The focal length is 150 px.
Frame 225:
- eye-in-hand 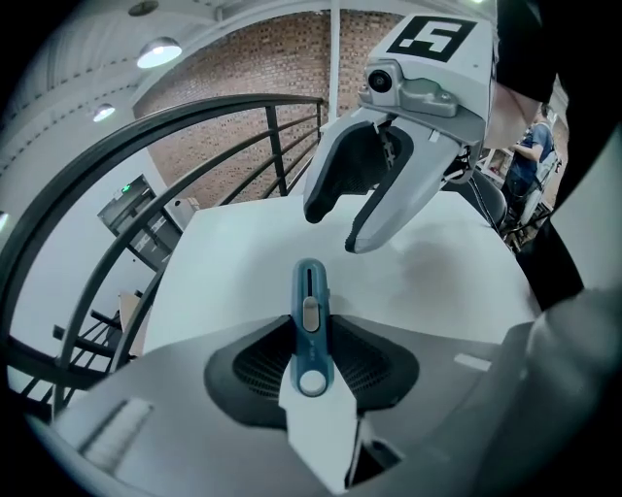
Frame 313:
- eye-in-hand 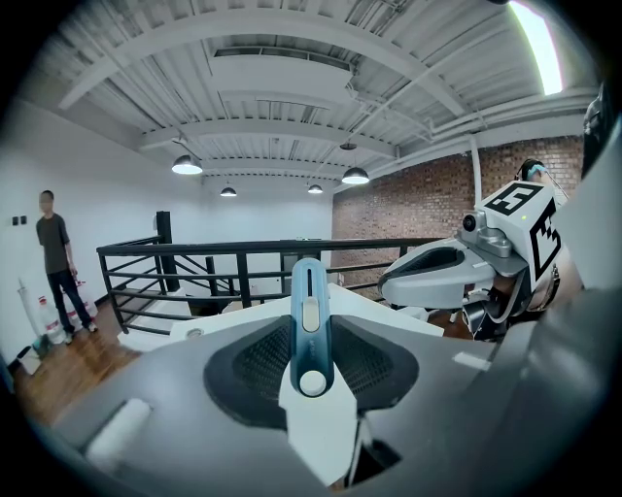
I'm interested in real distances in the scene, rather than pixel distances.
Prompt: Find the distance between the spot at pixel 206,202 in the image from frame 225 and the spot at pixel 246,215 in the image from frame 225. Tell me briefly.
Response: About 525.8cm.

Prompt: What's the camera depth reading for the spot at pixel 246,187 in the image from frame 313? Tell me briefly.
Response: About 553.7cm.

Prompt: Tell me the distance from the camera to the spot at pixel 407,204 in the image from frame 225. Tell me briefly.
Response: Depth: 7.9cm.

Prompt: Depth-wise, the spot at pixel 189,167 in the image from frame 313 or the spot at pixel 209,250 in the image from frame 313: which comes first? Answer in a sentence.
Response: The spot at pixel 209,250 in the image from frame 313 is closer to the camera.

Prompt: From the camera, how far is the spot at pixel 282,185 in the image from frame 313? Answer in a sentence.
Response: It's 595.1cm away.

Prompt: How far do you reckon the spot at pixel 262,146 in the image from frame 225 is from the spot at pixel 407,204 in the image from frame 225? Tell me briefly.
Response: Roughly 327.0cm in a straight line.

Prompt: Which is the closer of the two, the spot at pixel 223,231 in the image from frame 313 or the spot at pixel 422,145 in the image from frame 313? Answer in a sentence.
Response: The spot at pixel 422,145 in the image from frame 313 is the nearer one.

